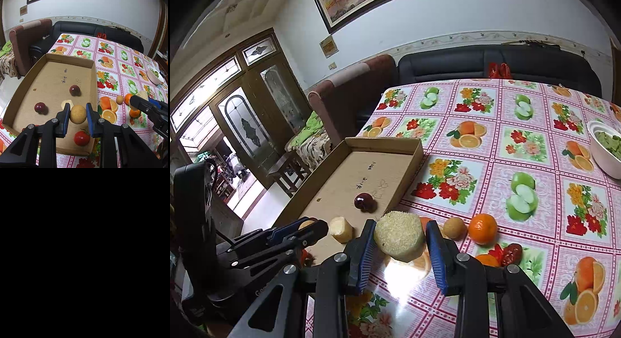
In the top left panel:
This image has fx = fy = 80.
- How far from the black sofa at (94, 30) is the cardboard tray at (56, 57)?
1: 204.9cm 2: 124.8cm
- 2: 124.8cm
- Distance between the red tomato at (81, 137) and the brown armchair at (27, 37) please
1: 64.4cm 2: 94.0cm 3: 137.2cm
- 3: 137.2cm
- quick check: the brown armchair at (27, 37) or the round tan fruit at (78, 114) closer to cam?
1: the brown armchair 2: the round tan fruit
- 2: the round tan fruit
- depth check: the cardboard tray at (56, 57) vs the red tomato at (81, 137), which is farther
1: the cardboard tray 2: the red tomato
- 1: the cardboard tray
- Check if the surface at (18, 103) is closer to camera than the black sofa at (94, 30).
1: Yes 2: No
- 1: Yes
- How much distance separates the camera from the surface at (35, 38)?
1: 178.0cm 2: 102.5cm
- 2: 102.5cm
